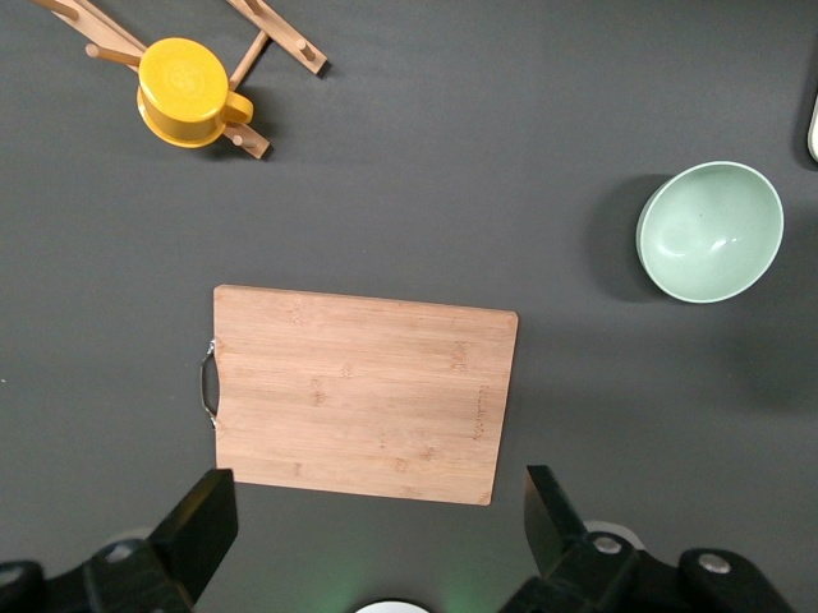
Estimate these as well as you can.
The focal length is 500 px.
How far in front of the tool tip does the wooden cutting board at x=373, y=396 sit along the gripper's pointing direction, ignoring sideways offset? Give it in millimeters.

397

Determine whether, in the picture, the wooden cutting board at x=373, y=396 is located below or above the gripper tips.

above

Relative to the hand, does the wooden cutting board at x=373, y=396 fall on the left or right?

left

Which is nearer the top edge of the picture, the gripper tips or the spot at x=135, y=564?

the gripper tips

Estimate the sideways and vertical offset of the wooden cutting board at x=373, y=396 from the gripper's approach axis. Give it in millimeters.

left by 35, down by 69

